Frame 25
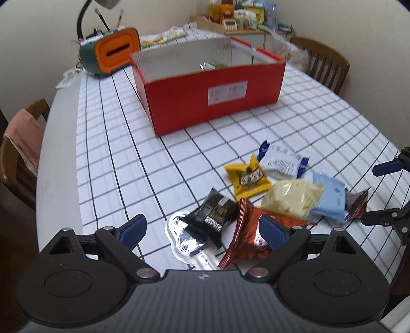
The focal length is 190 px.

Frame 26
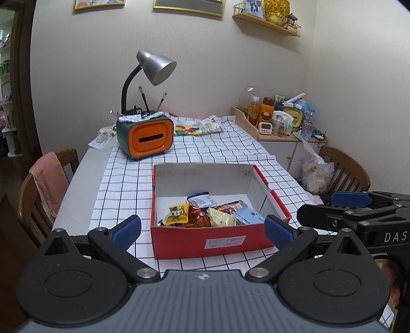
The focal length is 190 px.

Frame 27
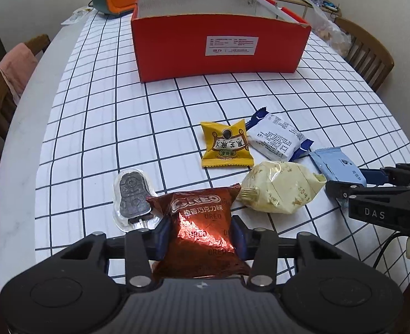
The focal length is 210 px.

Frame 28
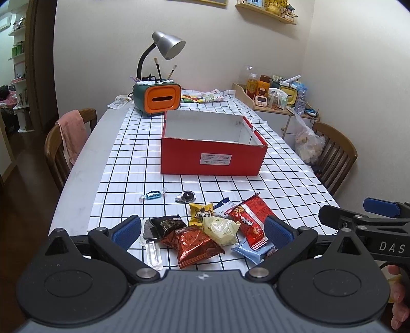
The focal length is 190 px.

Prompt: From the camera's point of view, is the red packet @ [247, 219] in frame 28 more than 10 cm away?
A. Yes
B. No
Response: A. Yes

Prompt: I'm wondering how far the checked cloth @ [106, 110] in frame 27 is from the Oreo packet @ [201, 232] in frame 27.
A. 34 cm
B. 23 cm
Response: B. 23 cm

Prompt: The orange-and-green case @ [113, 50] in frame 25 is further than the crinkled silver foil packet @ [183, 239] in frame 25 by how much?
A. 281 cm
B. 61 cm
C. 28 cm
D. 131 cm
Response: C. 28 cm

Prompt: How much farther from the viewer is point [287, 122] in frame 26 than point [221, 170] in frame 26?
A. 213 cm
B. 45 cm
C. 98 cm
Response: B. 45 cm

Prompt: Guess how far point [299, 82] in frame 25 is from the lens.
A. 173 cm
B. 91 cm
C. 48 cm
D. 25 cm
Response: C. 48 cm

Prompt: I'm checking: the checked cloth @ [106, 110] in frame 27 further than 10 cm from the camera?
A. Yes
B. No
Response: A. Yes

